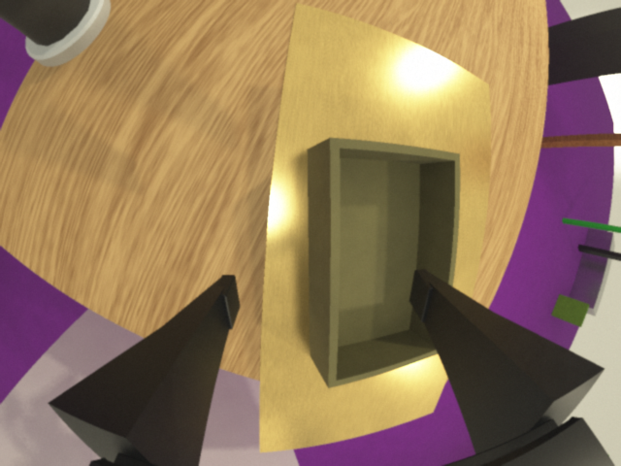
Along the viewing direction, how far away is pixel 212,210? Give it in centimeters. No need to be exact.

20 centimetres.

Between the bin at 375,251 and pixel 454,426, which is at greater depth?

Pixel 454,426.

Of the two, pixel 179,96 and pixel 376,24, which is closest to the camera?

Pixel 179,96.

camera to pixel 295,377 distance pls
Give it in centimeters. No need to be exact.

24 centimetres.

